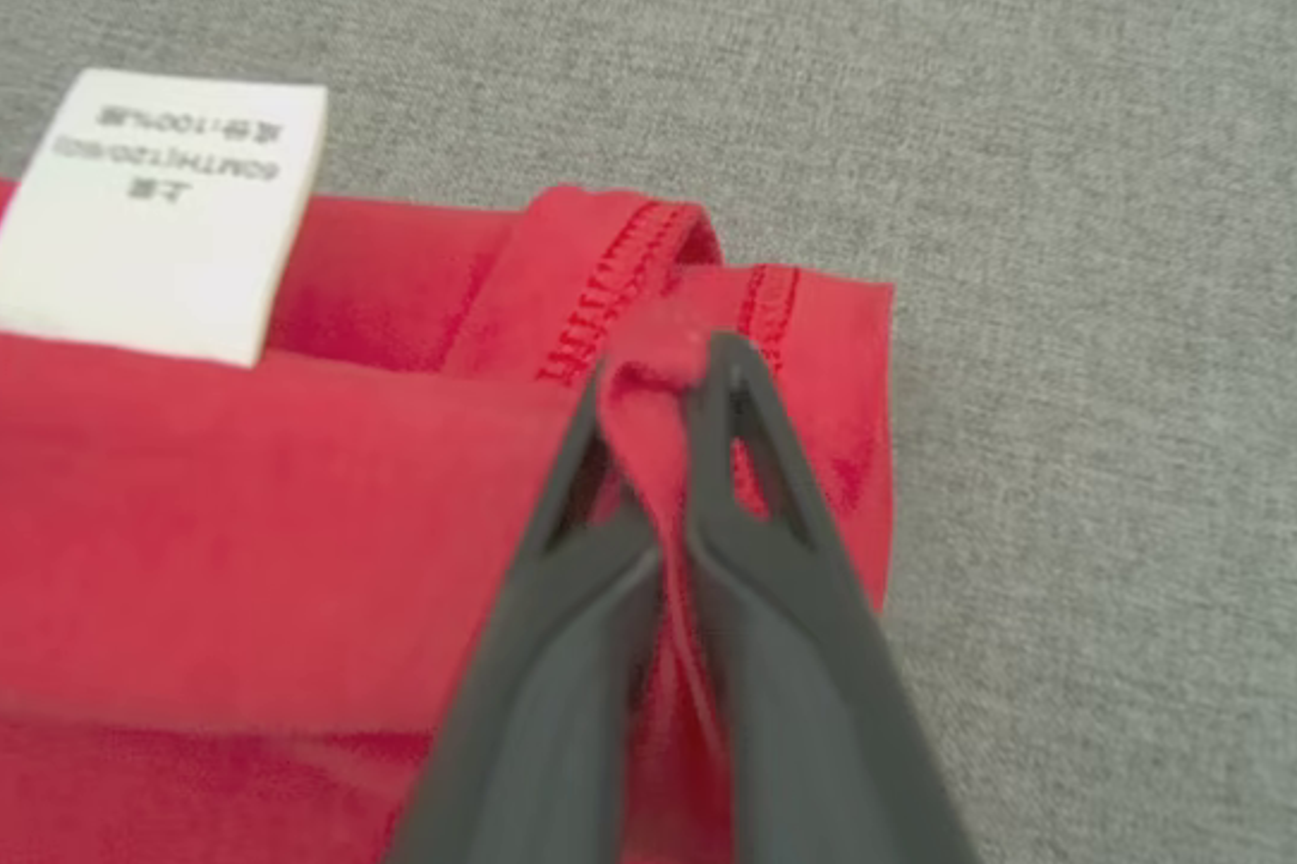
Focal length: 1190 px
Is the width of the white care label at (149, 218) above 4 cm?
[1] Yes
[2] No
[2] No
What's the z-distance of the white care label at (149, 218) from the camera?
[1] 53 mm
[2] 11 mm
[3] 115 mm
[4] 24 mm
[3] 115 mm
